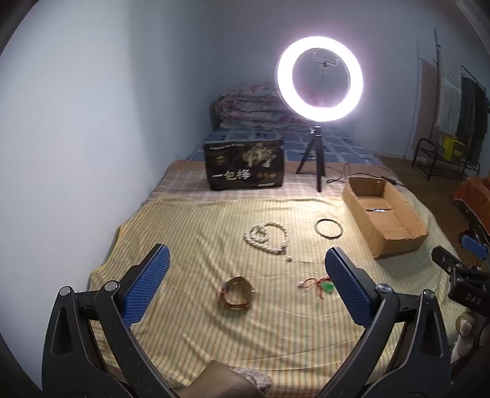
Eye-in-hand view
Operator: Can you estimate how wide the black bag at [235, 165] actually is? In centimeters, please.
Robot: 14.2
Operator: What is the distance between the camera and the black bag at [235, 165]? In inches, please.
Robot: 21.6
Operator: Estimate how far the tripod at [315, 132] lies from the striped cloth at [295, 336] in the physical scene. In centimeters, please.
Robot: 53.0
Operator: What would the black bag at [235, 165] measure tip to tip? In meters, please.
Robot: 0.232
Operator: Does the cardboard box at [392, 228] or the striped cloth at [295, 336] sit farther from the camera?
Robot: cardboard box
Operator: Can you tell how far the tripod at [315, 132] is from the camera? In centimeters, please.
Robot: 53.0
